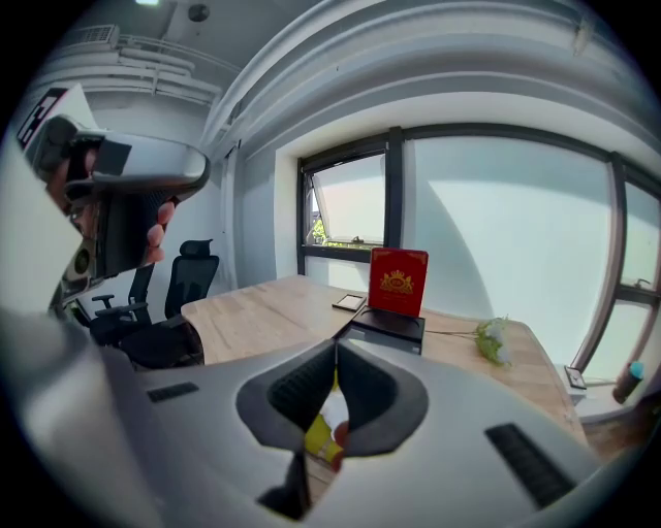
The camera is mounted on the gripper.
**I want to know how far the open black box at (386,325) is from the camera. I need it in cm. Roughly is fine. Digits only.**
39

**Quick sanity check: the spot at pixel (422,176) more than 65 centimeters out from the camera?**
Yes

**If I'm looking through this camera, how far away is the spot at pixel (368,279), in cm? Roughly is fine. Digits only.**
120

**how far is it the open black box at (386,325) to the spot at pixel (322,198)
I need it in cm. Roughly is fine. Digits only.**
141

